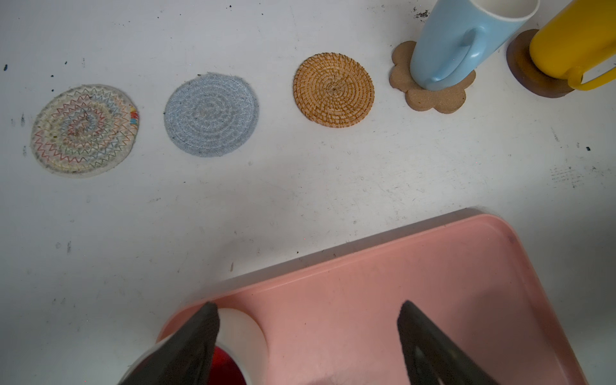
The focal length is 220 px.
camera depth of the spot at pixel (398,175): 26.4 cm
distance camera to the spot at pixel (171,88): 26.8 cm
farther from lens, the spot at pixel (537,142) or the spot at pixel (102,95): The spot at pixel (537,142)
